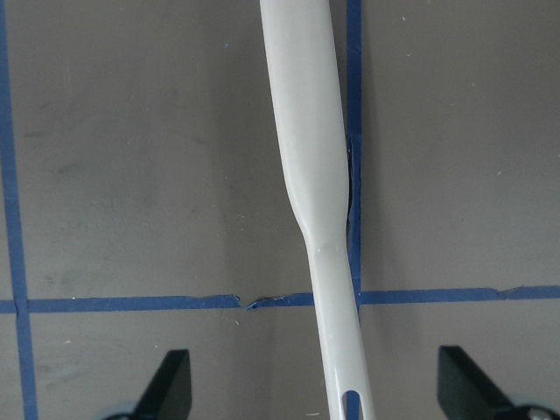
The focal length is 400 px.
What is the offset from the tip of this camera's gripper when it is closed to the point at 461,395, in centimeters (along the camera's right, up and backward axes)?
(4.5, 0.1, 3.3)

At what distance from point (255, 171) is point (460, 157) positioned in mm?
147

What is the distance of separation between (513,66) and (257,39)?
0.18 meters

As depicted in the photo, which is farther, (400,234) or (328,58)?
(400,234)

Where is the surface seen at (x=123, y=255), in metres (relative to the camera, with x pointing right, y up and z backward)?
(-0.115, -0.035, -0.287)

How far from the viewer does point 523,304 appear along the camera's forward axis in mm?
305

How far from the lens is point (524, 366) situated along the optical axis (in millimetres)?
311

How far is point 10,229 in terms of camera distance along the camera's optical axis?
28.2cm

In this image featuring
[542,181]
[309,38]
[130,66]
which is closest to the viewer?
[309,38]

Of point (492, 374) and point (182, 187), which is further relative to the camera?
point (492, 374)

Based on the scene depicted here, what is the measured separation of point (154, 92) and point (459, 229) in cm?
23.8

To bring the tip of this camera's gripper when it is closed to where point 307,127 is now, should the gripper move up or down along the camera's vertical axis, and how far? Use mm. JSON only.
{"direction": "up", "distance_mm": 105}

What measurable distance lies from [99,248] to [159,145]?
0.09m

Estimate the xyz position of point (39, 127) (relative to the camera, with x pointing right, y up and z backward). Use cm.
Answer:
(-16.7, 5.5, -27.5)

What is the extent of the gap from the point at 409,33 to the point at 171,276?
238 mm

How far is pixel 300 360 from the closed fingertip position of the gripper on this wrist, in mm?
152

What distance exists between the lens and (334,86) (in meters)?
0.23

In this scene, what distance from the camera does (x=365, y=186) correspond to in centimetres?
28.9

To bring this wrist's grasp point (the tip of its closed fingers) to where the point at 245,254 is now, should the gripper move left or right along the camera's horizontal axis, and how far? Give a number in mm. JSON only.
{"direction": "left", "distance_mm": 39}

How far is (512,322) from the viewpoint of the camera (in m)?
0.31

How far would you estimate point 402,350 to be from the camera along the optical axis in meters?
0.30

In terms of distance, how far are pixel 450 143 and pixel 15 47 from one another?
305mm

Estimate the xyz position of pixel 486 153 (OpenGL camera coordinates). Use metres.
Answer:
(0.144, 0.039, -0.291)

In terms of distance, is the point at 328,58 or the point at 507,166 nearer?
the point at 328,58

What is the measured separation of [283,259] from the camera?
0.961ft

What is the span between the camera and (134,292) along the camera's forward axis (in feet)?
0.95

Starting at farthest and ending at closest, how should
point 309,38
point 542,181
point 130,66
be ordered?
1. point 542,181
2. point 130,66
3. point 309,38
